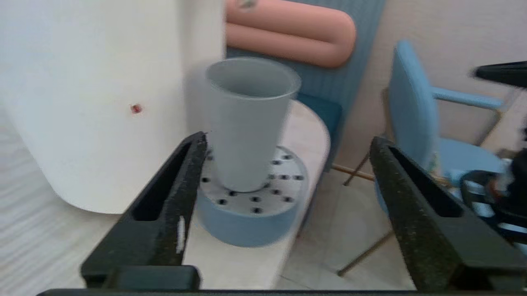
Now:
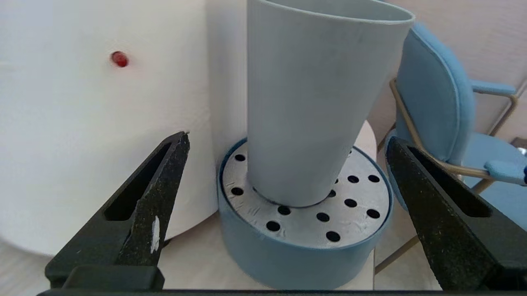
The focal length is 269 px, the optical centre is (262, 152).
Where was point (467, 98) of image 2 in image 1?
[429, 114]
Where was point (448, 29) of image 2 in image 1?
[439, 45]
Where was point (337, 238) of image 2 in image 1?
[261, 211]
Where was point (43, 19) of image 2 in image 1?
[103, 92]
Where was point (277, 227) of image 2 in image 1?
[225, 203]
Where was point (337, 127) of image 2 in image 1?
[256, 147]
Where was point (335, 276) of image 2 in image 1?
[263, 236]
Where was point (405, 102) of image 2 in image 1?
[390, 112]
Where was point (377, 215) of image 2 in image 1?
[292, 201]
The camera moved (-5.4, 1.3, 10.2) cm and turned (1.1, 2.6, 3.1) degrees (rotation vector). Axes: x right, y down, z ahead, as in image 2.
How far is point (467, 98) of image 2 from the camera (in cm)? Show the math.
Same point in image 1: (429, 114)
Lens distortion: small
Without the rotation = (429, 114) rotated by (-1.1, -2.6, -3.1) degrees = (410, 112)
Disparity in x = 410 - 467 = -57 px
Pixels from centre = 410 - 262 = 148 px
Depth = (focal length * move right - pixels from centre * move ahead) / disparity = (269 * (-5.4) - 148 * 10.2) / (-57) = (-1452.6 - 1509.6) / (-57) = -2962.2 / (-57) = 52.0 cm
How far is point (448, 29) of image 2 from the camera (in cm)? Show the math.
Same point in image 1: (439, 45)
Lens distortion: small
Without the rotation = (439, 45) rotated by (-1.1, -2.6, -3.1) degrees = (415, 45)
Disparity in x = 415 - 448 = -33 px
Pixels from centre = 415 - 262 = 153 px
Depth = (focal length * move right - pixels from centre * move ahead) / disparity = (269 * (-5.4) - 153 * 10.2) / (-33) = (-1452.6 - 1560.6) / (-33) = -3013.2 / (-33) = 91.3 cm
